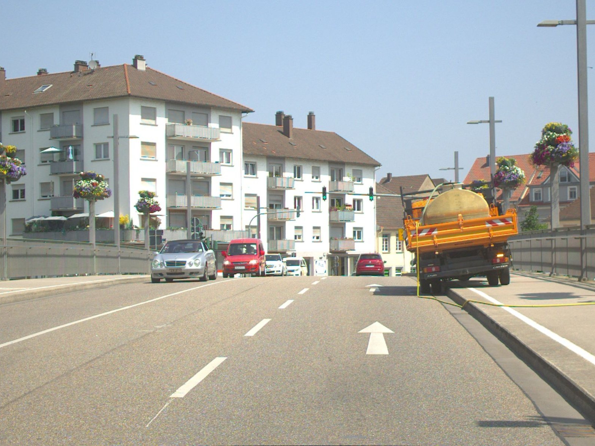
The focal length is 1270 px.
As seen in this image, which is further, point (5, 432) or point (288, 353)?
point (288, 353)

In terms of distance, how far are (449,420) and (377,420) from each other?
559 millimetres

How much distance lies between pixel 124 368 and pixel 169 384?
4.96 feet

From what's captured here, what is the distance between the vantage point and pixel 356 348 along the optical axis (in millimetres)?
15468

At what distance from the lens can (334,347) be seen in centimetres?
1574

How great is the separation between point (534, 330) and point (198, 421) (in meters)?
7.71

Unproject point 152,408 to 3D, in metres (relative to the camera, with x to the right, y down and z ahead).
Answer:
(-1.19, 1.51, 10.48)

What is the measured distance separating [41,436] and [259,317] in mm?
11879

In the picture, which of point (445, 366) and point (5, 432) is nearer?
point (5, 432)

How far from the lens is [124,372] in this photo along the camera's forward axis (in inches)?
510

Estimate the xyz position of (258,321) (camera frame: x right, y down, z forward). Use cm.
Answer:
(-62, 154, 2011)

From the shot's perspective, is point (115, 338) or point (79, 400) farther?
point (115, 338)

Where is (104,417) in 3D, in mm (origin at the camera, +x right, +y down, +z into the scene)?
(-1497, 1499, 9906)

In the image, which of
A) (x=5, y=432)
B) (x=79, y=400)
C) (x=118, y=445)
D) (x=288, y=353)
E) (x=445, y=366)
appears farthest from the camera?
(x=288, y=353)

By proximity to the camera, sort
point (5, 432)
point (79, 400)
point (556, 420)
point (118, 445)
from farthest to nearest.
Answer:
point (79, 400) > point (556, 420) > point (5, 432) > point (118, 445)

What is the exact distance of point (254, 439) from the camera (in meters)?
8.99

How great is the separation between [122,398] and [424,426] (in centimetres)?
287

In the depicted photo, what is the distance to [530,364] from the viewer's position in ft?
45.4

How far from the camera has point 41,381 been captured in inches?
483

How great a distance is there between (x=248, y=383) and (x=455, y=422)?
110 inches

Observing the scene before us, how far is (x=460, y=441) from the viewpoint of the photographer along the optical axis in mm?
9011

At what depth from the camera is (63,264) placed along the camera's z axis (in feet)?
145

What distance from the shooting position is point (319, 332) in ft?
59.2
